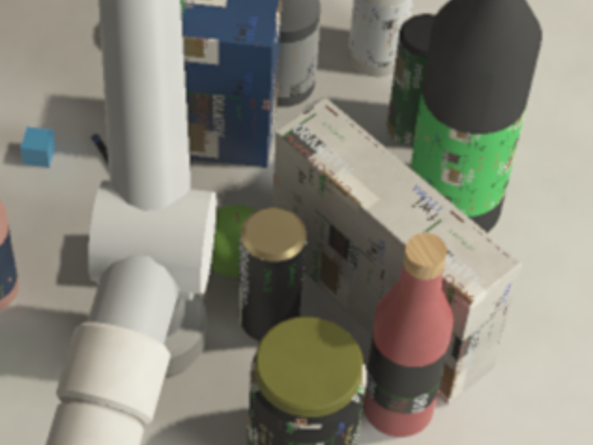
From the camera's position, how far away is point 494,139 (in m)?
1.369

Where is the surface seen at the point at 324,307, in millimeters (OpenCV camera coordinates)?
(24, 75, 1439)

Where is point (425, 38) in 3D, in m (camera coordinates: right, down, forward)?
(0.113, -0.162, 1.449)

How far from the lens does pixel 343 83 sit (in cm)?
159.2

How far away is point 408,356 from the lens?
4.140 ft

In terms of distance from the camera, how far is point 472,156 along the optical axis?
54.45 inches

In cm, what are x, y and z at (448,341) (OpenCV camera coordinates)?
(11.7, 9.2, 127.4)

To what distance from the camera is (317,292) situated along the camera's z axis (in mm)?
1448

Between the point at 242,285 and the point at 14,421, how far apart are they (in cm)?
22.4

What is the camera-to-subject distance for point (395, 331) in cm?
125.1

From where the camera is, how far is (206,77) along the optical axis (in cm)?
143.0

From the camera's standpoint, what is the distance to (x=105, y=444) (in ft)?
3.222

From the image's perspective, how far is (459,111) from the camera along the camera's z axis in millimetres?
1341

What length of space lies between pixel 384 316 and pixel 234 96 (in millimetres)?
291
